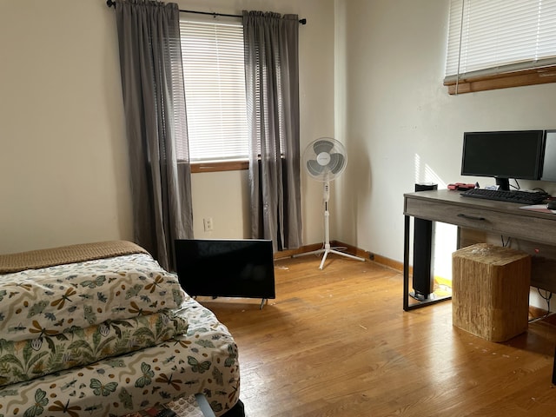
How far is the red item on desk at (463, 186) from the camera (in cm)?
282.0
